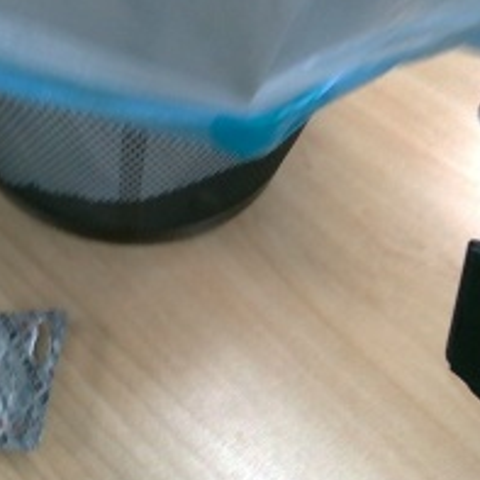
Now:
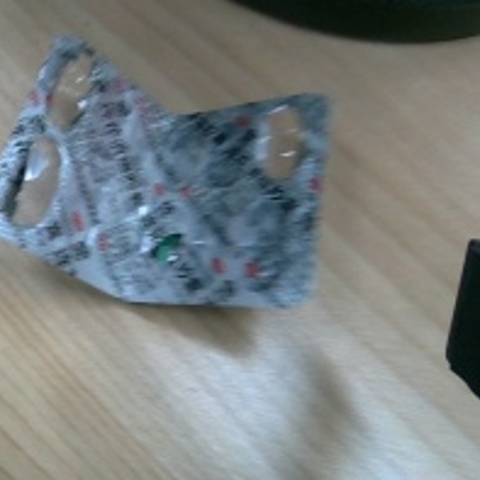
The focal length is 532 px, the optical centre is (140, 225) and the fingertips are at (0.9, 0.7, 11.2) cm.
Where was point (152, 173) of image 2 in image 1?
out of view
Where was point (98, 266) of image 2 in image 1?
out of view
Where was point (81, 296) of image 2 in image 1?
out of view
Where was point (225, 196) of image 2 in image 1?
[10, 376]
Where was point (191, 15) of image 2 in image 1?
[11, 233]
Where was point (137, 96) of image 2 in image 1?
out of view
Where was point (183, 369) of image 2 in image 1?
out of view
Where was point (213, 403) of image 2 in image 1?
out of view
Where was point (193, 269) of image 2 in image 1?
out of view
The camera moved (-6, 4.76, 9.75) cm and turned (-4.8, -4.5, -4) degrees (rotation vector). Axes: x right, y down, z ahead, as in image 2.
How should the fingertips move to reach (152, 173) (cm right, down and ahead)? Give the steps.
Same point in image 1: out of view, so can't triangulate
Depth by eye ≈ 14.2 cm
Right of the camera = (x − centre x) × depth / focal length = (152 − 140) × 14.2 / 532 = 0.3 cm
Down from the camera = (y − centre y) × depth / focal length = (173 − 225) × 14.2 / 532 = -1.4 cm
Offset = (right, down, depth) − fingertips = (0.3, -1.4, 14.2) − (0.9, 0.7, 11.2) = (-0.6, -2.1, 3.0) cm
Is that point where the fingertips would close? no
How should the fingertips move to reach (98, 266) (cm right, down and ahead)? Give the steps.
Same point in image 1: out of view, so can't triangulate
Depth by eye ≈ 12.8 cm
Right of the camera = (x − centre x) × depth / focal length = (98 − 140) × 12.8 / 532 = -1.0 cm
Down from the camera = (y − centre y) × depth / focal length = (266 − 225) × 12.8 / 532 = 1.0 cm
Offset = (right, down, depth) − fingertips = (-1.0, 1.0, 12.8) − (0.9, 0.7, 11.2) = (-1.9, 0.3, 1.6) cm
Is that point where the fingertips would close? maybe
